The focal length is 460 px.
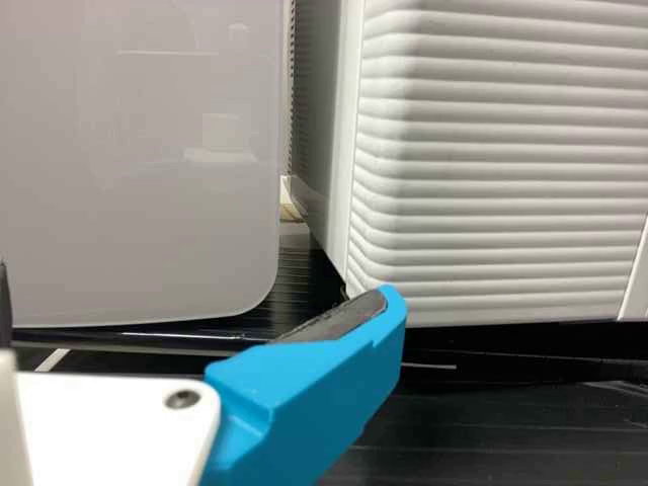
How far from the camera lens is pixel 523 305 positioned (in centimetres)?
26.8

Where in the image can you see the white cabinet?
[142, 182]
